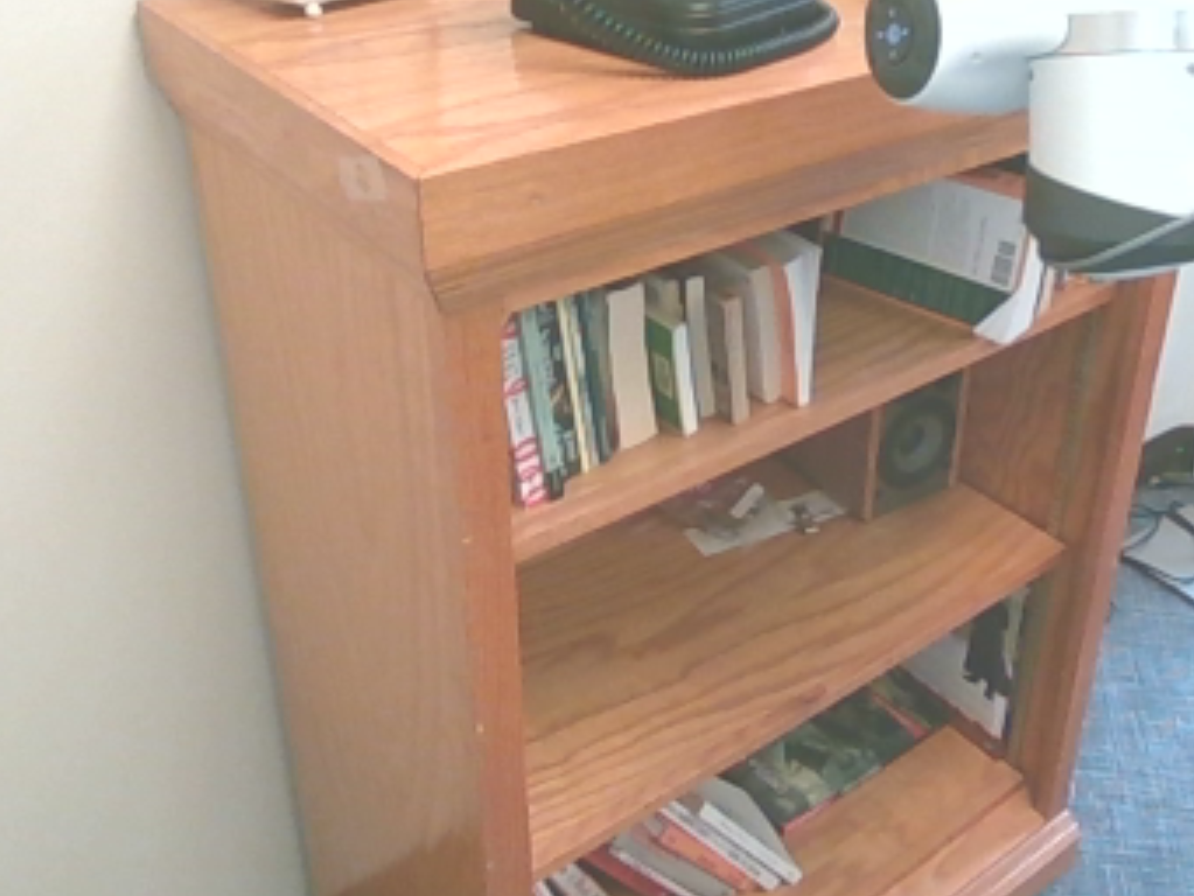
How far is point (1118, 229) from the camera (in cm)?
69.1
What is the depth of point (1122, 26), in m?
0.67
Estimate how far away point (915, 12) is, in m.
0.72
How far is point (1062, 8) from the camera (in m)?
0.69
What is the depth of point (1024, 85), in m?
0.76
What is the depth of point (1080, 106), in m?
0.69
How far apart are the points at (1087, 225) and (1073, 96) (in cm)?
6.4
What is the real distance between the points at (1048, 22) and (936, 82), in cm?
6.4
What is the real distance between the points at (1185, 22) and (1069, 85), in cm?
6.1
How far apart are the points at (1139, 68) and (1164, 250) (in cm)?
8.9
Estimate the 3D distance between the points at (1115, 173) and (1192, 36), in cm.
7.4
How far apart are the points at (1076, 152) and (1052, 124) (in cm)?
2.1
